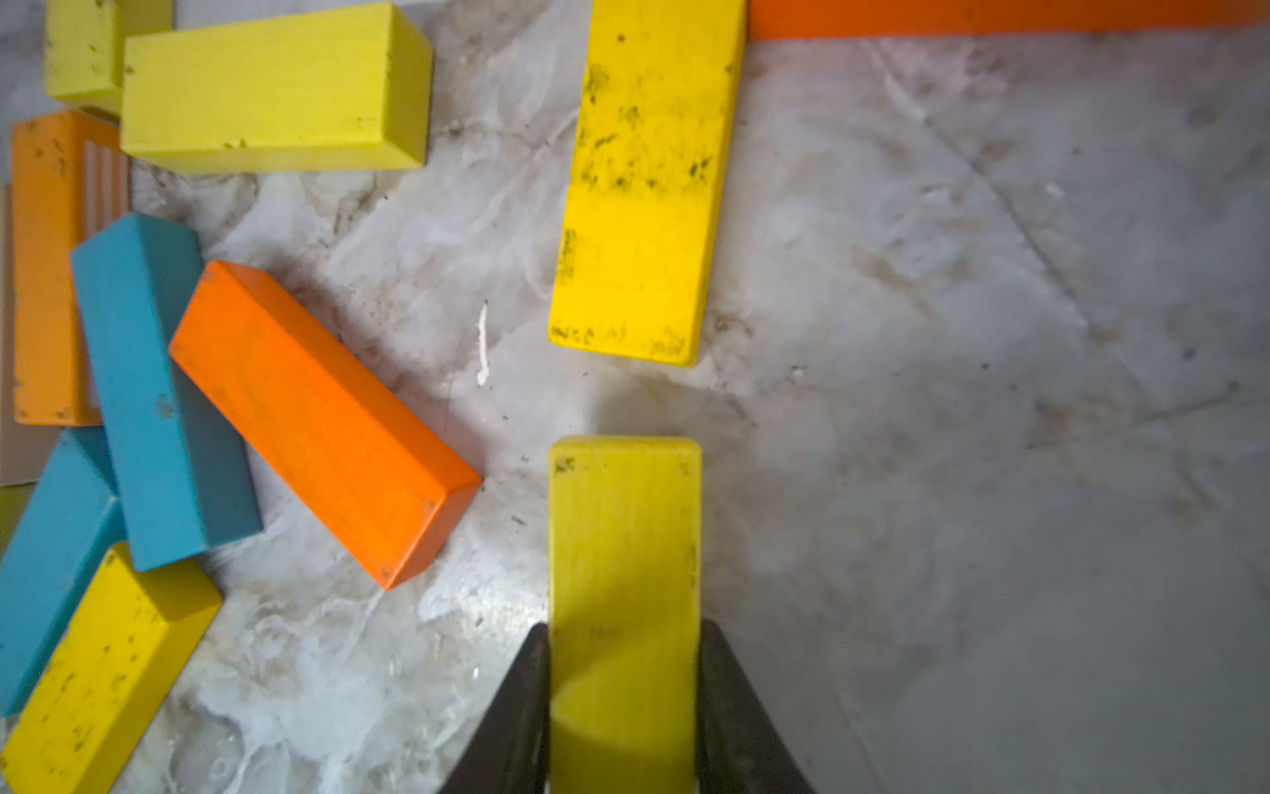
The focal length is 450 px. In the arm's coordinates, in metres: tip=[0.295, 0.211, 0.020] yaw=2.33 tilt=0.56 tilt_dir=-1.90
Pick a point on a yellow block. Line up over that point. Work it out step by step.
Yellow block: pixel (623, 524)
Where the gripper would land: (629, 648)
Offset right in the picture ≈ 0.004 m
Offset up in the picture ≈ 0.028 m
Picture right, in the arm's axes = (cos(yaw), sin(yaw)) = (cos(2.33), sin(2.33)) = (-0.688, 0.725)
Picture up, in the arm's axes = (-sin(yaw), cos(yaw)) = (-0.725, -0.688)
Move = offset right · picture right + offset up · picture up = 0.004 · (-0.688, 0.725) + 0.028 · (-0.725, -0.688) = (-0.023, -0.016) m
New position = tip + move = (0.295, 0.211) + (-0.023, -0.016) = (0.272, 0.195) m
Distance to move = √((-0.023)² + (-0.016)²) = 0.028 m
Lined up before moving (within 0.02 m)? 0.028 ≥ 0.02, so no
